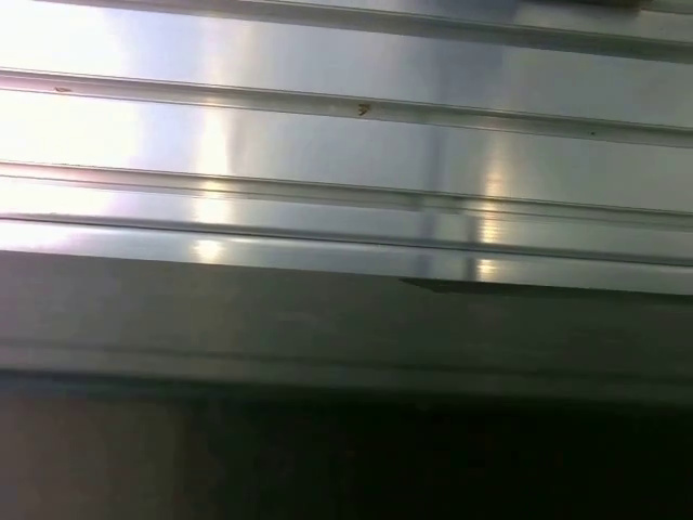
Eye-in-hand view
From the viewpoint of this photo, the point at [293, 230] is 20.3 centimeters away.
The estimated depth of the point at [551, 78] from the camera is 20.1 centimeters.
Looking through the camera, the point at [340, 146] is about 20.0 centimeters away.
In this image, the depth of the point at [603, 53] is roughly 20.4 centimeters.
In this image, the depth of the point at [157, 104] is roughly 19.4 centimeters.
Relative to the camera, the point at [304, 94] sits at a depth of 19.7 centimeters.
